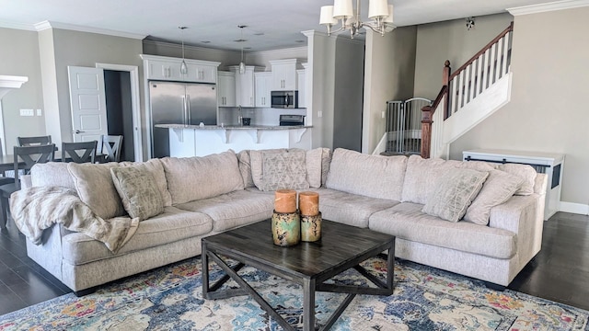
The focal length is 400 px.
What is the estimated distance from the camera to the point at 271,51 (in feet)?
31.0

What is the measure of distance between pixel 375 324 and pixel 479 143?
441cm

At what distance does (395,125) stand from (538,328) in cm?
506

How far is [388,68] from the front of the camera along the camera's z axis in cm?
705

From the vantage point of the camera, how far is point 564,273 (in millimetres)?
3229

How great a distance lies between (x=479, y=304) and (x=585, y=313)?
65cm

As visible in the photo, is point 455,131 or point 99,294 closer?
point 99,294

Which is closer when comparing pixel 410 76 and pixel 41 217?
pixel 41 217

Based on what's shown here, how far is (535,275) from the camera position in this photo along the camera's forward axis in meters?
3.19

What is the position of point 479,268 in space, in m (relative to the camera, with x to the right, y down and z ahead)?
(1.37, 0.77, 2.97)

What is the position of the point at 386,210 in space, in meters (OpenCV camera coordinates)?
(0.83, 0.40, 3.56)

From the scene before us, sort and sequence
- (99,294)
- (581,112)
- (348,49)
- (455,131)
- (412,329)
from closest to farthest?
(412,329)
(99,294)
(581,112)
(455,131)
(348,49)

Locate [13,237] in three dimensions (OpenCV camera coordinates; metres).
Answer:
(-2.84, 0.73, 4.04)

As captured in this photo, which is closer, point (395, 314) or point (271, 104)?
point (395, 314)

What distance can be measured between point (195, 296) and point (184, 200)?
3.87 ft

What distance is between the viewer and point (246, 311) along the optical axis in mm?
2604

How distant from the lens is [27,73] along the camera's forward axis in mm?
6551

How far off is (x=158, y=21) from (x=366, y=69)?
134 inches

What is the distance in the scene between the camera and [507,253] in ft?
9.30

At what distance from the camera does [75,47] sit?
263 inches

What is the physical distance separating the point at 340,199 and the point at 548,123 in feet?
11.0

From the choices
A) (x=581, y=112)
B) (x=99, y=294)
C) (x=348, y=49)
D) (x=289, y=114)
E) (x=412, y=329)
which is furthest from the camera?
(x=289, y=114)

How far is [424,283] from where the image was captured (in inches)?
120
